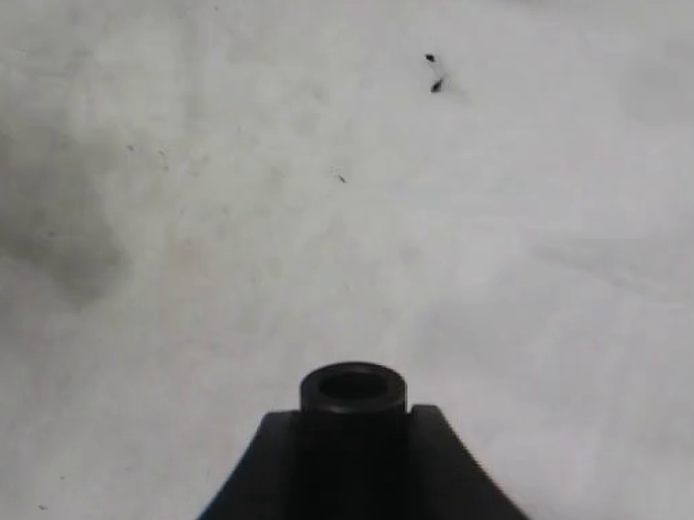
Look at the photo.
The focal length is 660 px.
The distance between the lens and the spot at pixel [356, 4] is 215 millimeters.
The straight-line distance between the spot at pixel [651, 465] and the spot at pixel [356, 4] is 170 millimeters.
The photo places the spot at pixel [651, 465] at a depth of 206 millimeters.
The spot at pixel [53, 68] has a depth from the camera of 225 millimeters.
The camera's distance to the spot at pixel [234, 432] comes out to 219 millimeters.
